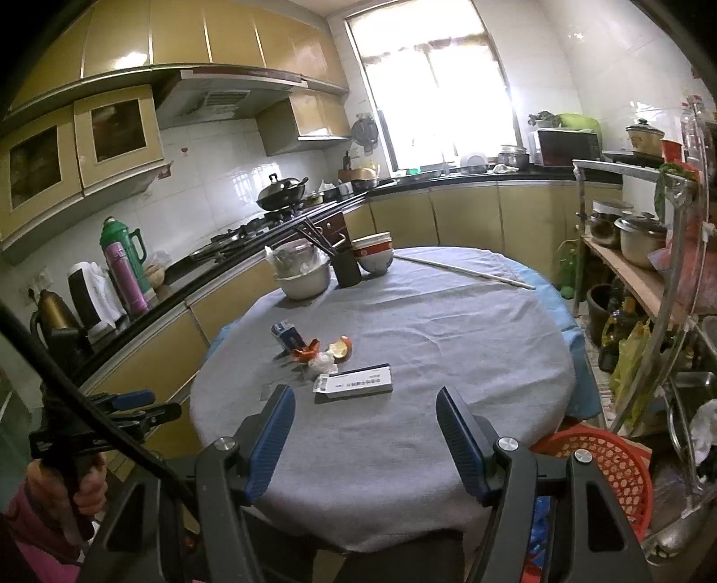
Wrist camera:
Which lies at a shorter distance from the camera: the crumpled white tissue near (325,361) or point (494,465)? Comparing how far the crumpled white tissue near (325,361) and point (494,465) are from the camera, the nearer is point (494,465).
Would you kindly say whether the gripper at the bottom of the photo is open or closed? The gripper is open, with its two fingers spread apart.
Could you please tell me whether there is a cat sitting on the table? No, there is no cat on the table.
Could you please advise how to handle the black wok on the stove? Check it isn't hot, then lift it by the handle and keep it level.
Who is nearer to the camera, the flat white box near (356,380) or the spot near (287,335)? The nearer to the camera, of the flat white box near (356,380) and the spot near (287,335), is the flat white box.
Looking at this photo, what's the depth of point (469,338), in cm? The distance from the camera to point (469,338) is 45.7 cm.
